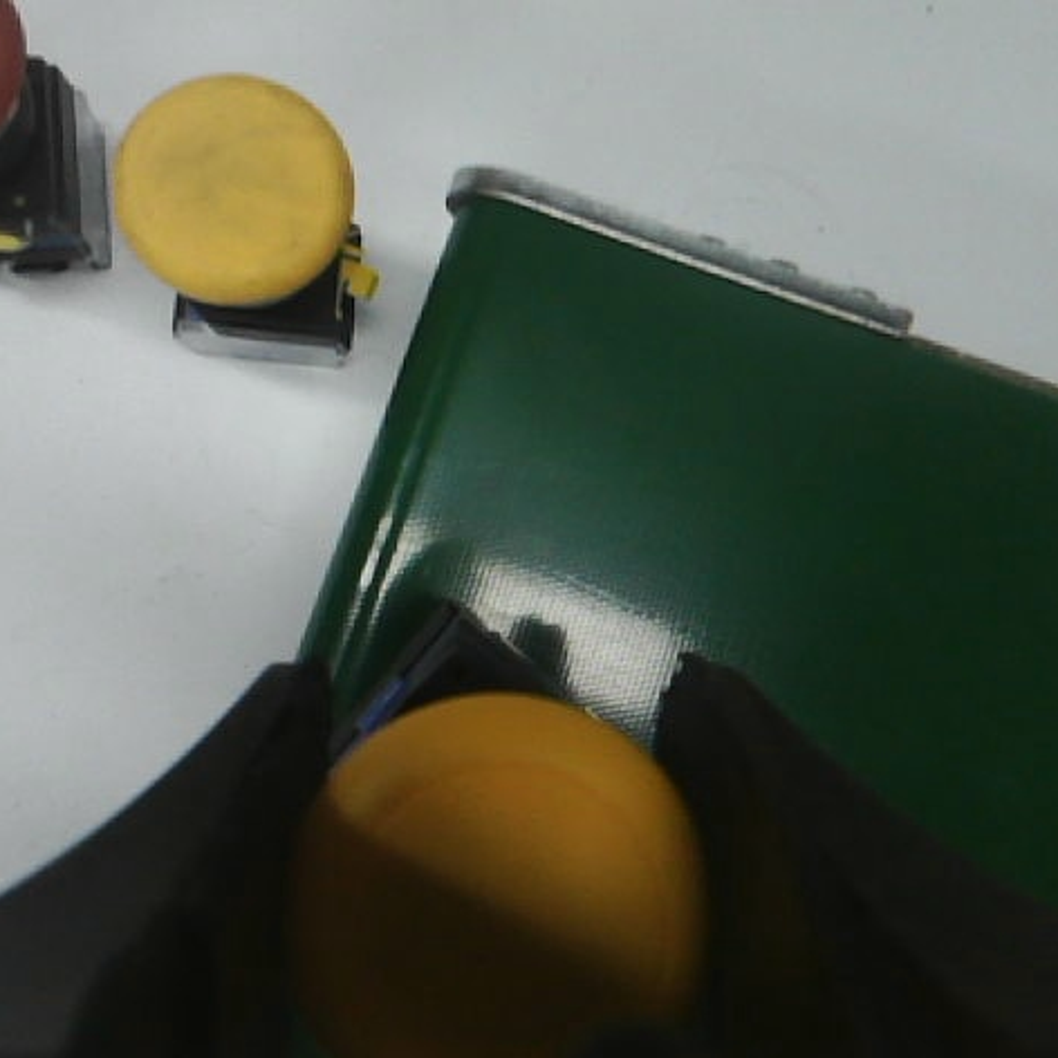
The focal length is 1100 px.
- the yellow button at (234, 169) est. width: 37mm
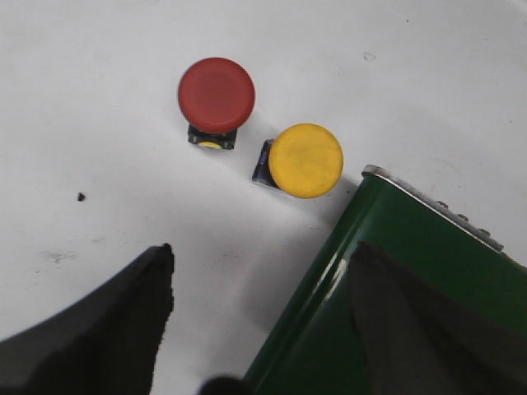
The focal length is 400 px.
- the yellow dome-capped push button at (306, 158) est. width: 38mm
